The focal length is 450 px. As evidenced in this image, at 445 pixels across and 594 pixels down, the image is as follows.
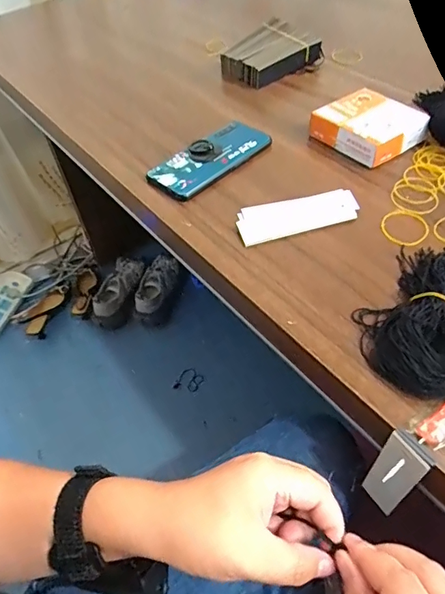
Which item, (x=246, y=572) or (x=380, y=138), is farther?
(x=380, y=138)

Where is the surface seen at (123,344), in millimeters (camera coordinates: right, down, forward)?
(-291, 139, 1307)

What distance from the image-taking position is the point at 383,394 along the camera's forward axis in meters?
0.35

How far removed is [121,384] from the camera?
4.219ft

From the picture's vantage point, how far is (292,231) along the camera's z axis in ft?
1.54

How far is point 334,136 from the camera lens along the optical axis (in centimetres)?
55.0

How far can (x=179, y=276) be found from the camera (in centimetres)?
135.0

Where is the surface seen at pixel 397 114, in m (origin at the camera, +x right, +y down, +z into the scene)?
(0.212, -0.221, 0.541)

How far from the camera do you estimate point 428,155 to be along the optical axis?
53.9cm

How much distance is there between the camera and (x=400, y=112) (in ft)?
1.78

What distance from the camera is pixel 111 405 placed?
50.27 inches

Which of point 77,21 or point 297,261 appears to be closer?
point 297,261

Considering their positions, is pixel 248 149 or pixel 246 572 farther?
pixel 248 149

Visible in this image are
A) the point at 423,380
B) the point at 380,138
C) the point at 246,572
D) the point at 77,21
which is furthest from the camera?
the point at 77,21

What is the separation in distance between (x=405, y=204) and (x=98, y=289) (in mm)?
1013

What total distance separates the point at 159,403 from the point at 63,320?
0.38 metres

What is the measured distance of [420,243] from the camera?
17.83 inches

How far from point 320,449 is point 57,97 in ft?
3.92

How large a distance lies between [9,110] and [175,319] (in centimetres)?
66.2

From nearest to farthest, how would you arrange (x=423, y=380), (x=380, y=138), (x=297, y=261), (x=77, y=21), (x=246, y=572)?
(x=246, y=572) → (x=423, y=380) → (x=297, y=261) → (x=380, y=138) → (x=77, y=21)

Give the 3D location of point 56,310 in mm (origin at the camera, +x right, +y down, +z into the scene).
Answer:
(-489, 41, 1320)

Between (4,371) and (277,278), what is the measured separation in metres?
1.11

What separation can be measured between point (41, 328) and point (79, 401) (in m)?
0.24
